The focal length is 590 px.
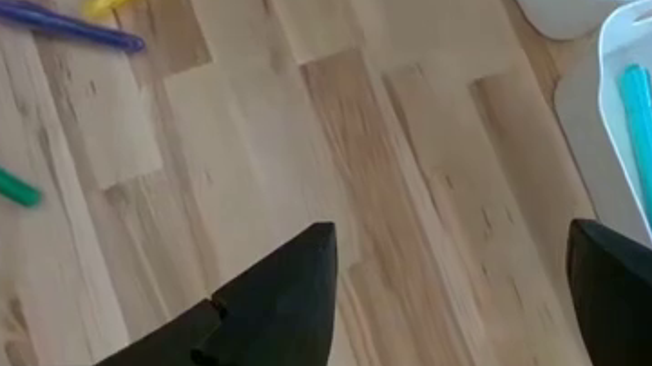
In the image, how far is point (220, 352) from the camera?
0.065 metres

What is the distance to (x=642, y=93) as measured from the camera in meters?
0.323

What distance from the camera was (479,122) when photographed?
1.113 ft

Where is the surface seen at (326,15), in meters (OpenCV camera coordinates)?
(0.001, -0.100, 0.348)

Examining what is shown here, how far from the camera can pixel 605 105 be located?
33.3cm

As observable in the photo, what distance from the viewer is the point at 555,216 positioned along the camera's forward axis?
0.332 meters

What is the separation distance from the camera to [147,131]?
13.30 inches

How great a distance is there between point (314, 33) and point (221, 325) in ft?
0.968

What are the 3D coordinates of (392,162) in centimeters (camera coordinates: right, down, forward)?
(3.9, -1.2, 33.6)

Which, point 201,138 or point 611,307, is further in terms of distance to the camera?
point 201,138

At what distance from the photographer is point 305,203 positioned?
0.332 meters

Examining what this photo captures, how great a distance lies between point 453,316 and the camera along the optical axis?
32.4 centimetres

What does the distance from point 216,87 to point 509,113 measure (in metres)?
0.172

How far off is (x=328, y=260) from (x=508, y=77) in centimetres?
28.2

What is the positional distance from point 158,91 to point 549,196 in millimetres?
232

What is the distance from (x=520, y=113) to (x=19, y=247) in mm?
285

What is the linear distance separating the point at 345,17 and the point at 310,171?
9.5cm

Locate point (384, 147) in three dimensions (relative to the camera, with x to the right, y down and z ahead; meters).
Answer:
(0.035, -0.021, 0.337)

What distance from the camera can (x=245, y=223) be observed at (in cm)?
33.1

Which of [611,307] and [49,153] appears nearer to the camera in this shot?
[611,307]

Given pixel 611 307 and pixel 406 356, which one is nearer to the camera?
pixel 611 307
